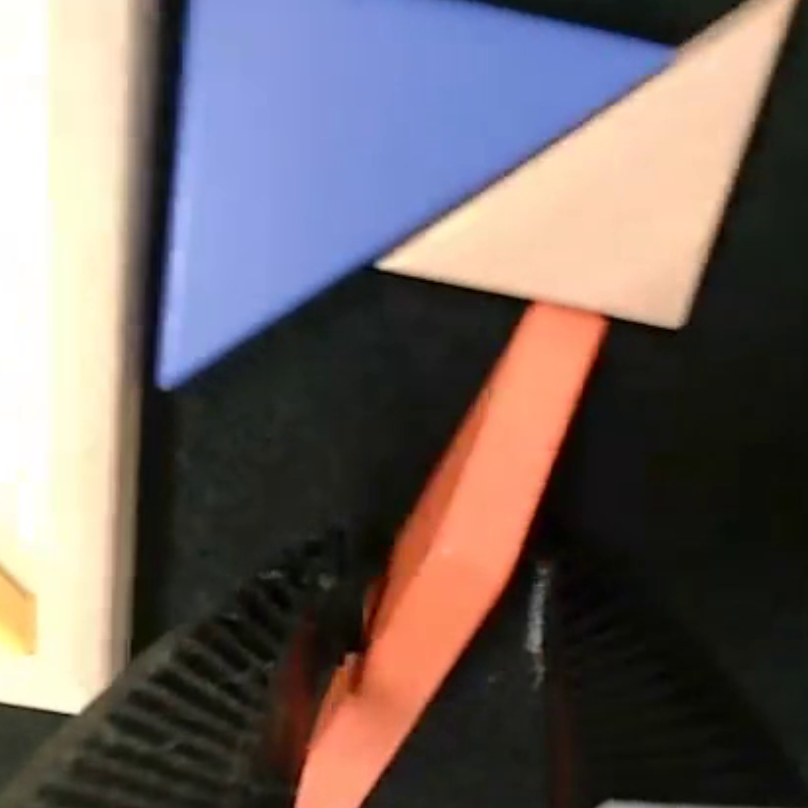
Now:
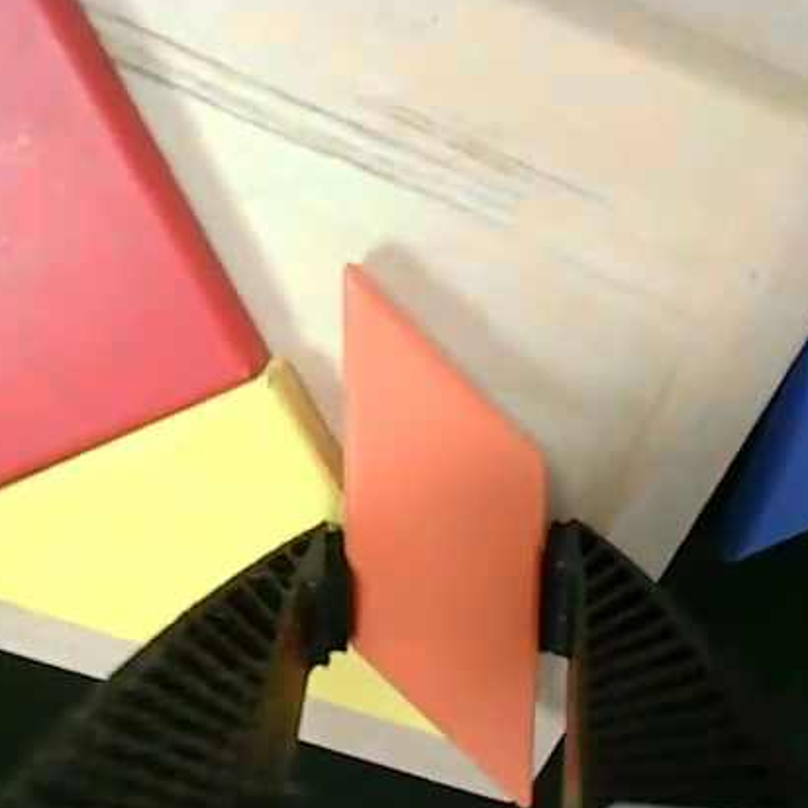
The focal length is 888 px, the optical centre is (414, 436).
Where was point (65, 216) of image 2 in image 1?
out of view
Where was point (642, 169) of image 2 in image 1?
out of view
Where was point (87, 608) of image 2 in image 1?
out of view
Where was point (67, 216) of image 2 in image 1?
out of view
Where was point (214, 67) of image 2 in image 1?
out of view
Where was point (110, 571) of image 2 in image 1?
out of view
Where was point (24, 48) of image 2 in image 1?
out of view
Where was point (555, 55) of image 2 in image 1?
out of view
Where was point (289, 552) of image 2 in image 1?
on the gripper
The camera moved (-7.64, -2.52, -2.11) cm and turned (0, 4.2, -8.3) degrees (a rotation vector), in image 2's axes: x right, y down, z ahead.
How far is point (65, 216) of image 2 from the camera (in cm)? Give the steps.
Match in image 1: out of view, so can't triangulate
Depth ≈ 10.6 cm
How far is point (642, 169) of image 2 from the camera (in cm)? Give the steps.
Match in image 1: out of view, so can't triangulate
Depth ≈ 10.7 cm
